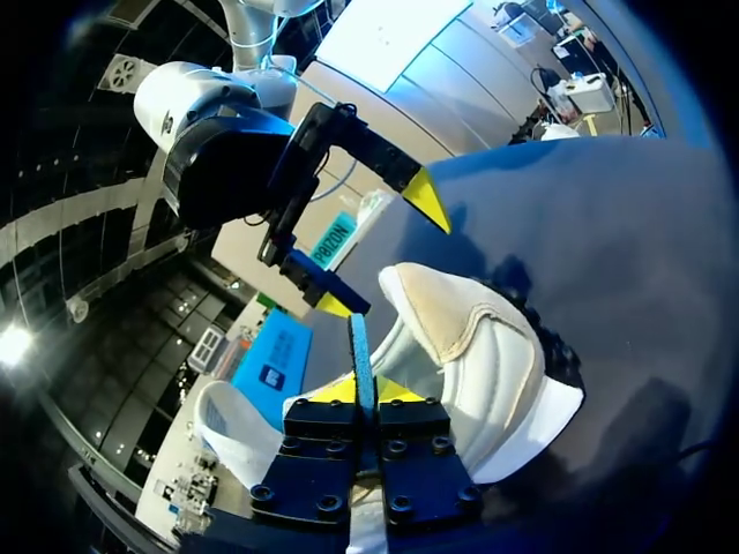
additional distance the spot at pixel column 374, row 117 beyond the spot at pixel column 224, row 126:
1.56 metres.
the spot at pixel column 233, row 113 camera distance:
0.11 metres.
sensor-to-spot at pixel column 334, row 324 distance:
0.58 metres.
